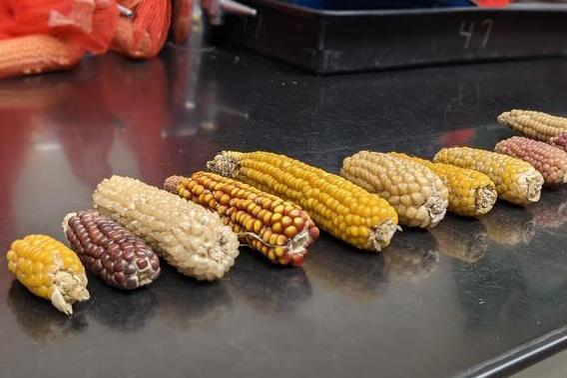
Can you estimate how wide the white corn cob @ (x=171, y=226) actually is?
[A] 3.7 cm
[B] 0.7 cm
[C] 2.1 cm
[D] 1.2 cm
[A] 3.7 cm
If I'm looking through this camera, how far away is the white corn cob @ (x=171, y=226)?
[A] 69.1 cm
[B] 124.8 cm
[A] 69.1 cm
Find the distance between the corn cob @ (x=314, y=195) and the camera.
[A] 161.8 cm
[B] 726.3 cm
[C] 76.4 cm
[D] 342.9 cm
[C] 76.4 cm
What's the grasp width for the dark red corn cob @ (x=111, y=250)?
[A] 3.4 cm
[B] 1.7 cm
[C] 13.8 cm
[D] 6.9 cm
[A] 3.4 cm
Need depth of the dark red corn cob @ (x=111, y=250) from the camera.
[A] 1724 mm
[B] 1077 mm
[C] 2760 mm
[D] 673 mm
[D] 673 mm
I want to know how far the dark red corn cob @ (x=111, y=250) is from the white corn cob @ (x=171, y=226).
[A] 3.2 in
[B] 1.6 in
[B] 1.6 in
